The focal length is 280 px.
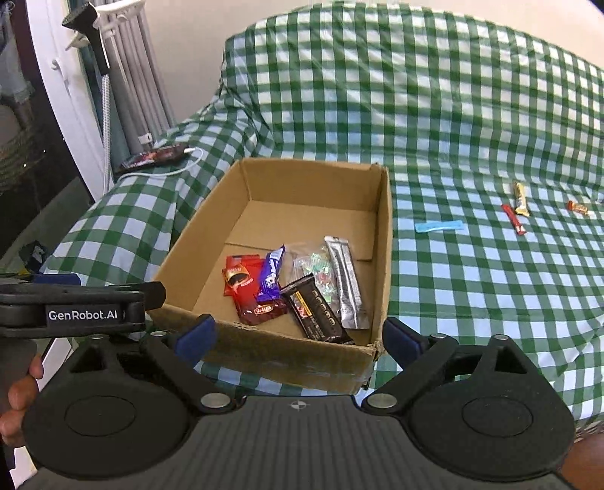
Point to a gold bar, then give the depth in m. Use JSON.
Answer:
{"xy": [521, 198], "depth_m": 0.530}

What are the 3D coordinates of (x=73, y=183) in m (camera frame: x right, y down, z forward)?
(-1.084, -0.331, 1.009)

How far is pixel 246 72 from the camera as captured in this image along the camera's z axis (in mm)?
664

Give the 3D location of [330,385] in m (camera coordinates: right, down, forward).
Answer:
(0.040, 0.168, 0.328)

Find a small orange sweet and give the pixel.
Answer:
[577,207]

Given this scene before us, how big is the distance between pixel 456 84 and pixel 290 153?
50.6 centimetres

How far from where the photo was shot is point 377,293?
358mm

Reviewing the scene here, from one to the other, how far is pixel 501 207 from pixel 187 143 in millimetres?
754

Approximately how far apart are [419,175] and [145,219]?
2.069 ft

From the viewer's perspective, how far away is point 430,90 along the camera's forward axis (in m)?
0.576

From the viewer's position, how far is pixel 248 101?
701mm

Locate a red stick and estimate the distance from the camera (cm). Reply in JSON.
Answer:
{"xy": [513, 219], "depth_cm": 51.7}

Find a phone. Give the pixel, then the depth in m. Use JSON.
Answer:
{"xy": [154, 156], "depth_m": 0.508}

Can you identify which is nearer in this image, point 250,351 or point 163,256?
point 250,351

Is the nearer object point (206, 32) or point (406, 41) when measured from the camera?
point (406, 41)

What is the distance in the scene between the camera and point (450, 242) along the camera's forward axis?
504 millimetres

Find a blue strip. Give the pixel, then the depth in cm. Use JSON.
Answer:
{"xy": [438, 226], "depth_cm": 53.4}

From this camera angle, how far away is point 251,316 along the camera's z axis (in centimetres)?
39.1

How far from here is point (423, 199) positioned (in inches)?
23.55

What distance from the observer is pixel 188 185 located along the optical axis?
509 mm

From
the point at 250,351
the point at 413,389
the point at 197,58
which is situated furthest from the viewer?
the point at 197,58

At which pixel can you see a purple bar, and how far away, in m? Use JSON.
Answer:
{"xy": [272, 277], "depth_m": 0.408}

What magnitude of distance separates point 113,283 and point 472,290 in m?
0.576
